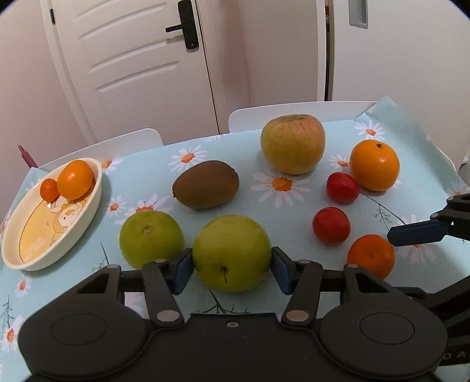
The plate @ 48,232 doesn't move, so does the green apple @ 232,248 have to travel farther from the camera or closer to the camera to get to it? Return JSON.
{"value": "farther"}

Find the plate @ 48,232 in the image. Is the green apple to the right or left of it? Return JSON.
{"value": "right"}

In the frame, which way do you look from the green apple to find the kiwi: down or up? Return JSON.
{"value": "up"}

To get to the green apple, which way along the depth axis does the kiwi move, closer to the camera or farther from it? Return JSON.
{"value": "closer"}

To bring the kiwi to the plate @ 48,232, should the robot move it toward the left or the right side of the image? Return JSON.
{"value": "left"}

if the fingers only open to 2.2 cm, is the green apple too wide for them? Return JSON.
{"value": true}

